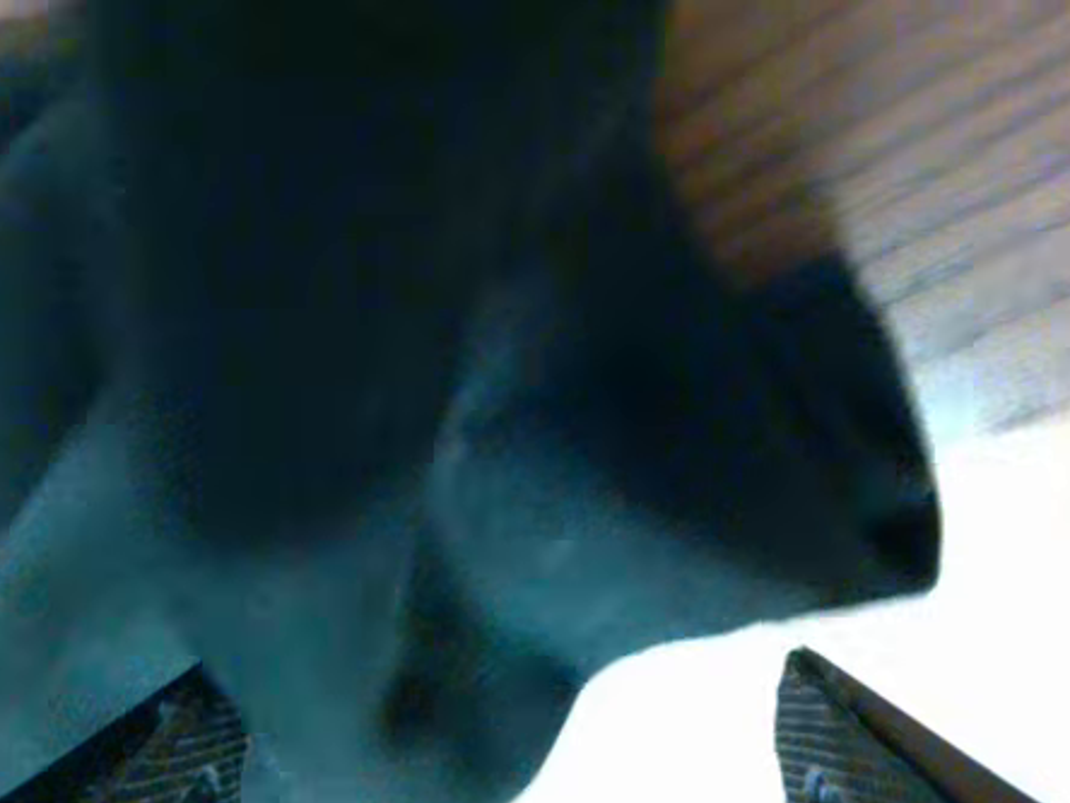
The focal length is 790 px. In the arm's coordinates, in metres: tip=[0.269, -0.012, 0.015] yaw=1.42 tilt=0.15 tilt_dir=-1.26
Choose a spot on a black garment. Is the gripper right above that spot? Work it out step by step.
Black garment: at (266, 374)
Going straight down, the gripper lands at: (527, 583)
Gap right in the image ≈ -0.034 m
Gap up in the image ≈ 0.033 m
Image right, in the arm's axes = (cos(yaw), sin(yaw)) = (cos(1.42), sin(1.42)) = (0.150, 0.989)
Image up, in the arm's axes = (-sin(yaw), cos(yaw)) = (-0.989, 0.150)
Move = gap right * image right + gap up * image up = -0.034 * (0.150, 0.989) + 0.033 * (-0.989, 0.150) = (-0.038, -0.029) m
Target = tip + move = (0.269, -0.012) + (-0.038, -0.029) = (0.231, -0.041) m
Distance to move = sqrt((-0.038)^2 + (-0.029)^2) = 0.048 m
Lined up (within 0.02 m)? 0.048 >= 0.02, so no
